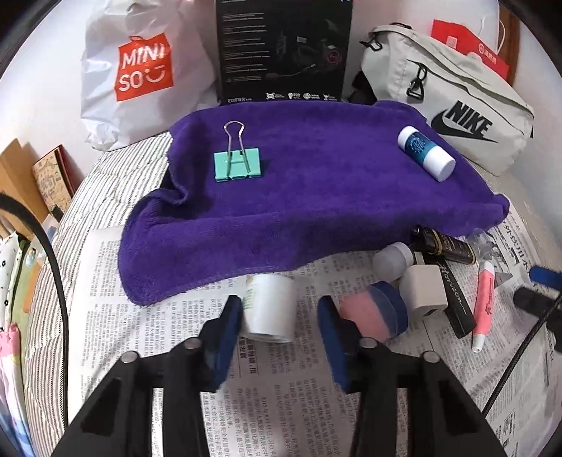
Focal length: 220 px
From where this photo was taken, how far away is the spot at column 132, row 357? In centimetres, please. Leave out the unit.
5.8
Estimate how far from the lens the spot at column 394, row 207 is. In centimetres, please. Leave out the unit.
13.0
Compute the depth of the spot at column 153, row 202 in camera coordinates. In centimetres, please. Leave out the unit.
13.2
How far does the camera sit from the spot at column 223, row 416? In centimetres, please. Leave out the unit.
8.2
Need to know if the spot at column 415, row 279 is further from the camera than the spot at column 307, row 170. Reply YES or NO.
NO.
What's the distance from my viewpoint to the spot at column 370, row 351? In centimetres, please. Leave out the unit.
6.7
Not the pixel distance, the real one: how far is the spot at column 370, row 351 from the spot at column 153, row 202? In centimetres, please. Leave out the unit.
15.1
